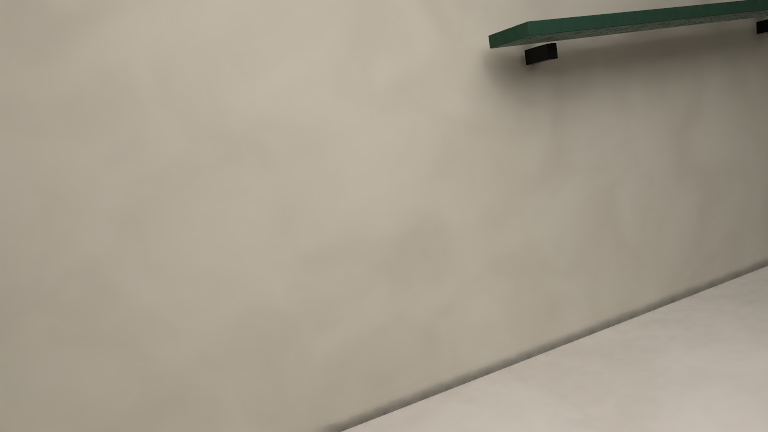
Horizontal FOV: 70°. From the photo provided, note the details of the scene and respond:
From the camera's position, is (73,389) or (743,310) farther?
(743,310)

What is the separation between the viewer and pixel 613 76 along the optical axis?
2004 millimetres

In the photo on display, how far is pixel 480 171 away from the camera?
180.8 cm

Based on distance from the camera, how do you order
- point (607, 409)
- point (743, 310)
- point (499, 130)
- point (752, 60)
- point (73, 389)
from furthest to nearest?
point (752, 60), point (743, 310), point (499, 130), point (607, 409), point (73, 389)

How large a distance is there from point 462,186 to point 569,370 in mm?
692

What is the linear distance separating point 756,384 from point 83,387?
180.4cm

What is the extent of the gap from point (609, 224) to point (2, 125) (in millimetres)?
1907

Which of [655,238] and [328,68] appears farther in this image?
[655,238]

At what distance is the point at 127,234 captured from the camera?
4.579 ft

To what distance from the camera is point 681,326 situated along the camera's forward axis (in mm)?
1975

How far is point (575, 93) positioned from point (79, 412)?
1.797 metres

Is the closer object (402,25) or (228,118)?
(228,118)

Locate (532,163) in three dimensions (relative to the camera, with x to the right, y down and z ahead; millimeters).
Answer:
(509, -180, 1891)

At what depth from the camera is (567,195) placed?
1.966 m

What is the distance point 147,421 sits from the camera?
145.5 centimetres

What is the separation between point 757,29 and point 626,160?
890 mm

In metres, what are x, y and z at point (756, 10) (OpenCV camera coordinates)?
(1.292, -0.713, 1.914)

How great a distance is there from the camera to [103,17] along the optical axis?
4.371ft

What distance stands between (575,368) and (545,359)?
118 millimetres

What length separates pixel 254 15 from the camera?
1475 mm

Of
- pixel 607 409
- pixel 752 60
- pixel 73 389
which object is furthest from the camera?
pixel 752 60

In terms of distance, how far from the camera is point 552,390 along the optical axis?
1.688 meters

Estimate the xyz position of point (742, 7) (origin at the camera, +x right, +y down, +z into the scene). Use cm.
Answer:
(122.4, -71.2, 188.4)
